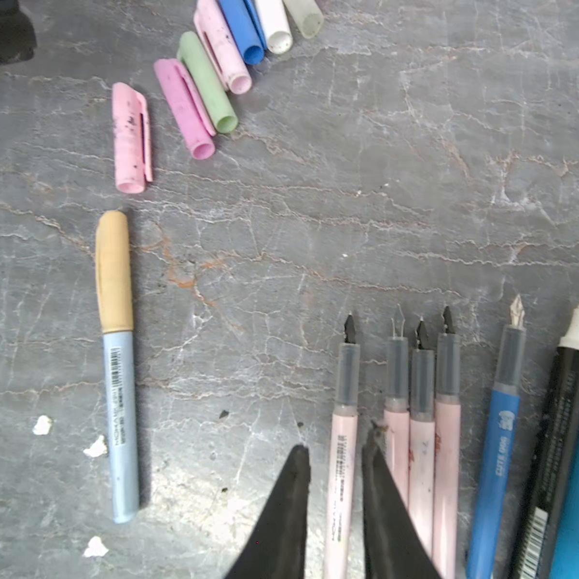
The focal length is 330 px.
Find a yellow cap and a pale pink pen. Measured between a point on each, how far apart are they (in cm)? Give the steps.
Yellow cap: at (113, 262), depth ≈ 16.7 cm
Pale pink pen: at (129, 103), depth ≈ 18.4 cm
Gap in the image plane ≈ 8.4 cm
Depth gap = 18.4 - 16.7 = 1.7 cm
Total distance = √(gap in the image plane² + depth gap²) = √(8.4² + 1.7²) = 8.6 cm
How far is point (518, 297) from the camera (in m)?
0.170
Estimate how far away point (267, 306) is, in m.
0.172
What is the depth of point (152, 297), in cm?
17.3
